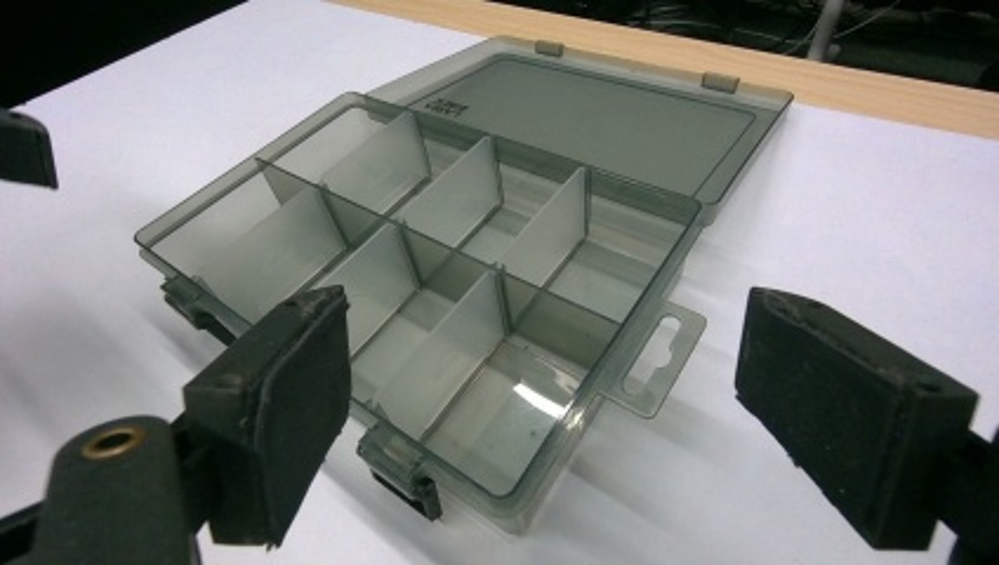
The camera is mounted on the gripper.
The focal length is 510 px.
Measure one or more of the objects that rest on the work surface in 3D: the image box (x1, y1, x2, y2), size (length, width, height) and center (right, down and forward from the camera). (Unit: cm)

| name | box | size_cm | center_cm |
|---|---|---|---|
| gray transparent compartment box | [137, 38, 792, 532] | [28.8, 22.0, 4.2] | [0.0, -5.6, 24.8] |

